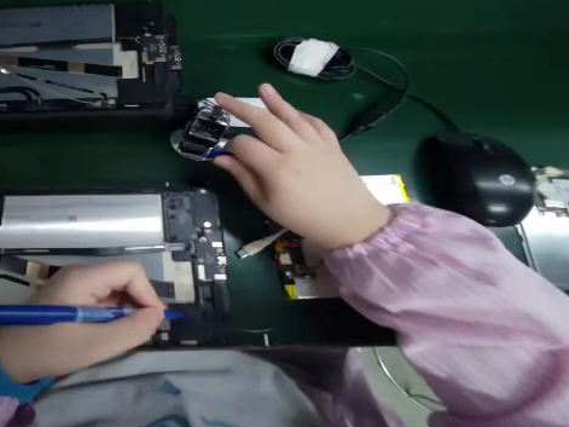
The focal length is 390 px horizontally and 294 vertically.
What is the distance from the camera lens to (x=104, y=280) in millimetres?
228

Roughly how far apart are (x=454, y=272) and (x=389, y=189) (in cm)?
14.9

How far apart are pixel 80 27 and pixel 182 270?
300 mm

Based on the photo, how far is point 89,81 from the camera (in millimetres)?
289

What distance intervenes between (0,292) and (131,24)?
0.326m

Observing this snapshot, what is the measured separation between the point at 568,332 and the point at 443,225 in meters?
0.088

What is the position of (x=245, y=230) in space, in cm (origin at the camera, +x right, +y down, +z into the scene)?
(-3.5, 2.1, 38.4)

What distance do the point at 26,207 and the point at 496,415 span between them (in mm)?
341

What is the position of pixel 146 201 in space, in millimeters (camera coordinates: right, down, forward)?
(-107, -10, 314)

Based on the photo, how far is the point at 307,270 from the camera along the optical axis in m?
0.372

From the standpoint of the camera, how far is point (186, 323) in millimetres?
307

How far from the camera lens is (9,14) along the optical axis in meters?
0.273

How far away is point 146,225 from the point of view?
1.017 feet

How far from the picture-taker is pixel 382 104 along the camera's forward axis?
1.451 feet

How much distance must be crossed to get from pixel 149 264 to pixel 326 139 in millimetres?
181

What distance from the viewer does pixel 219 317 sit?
1.049 feet

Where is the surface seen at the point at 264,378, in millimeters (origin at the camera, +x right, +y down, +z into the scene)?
(-25, 189, 407)

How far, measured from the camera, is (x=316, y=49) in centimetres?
40.9
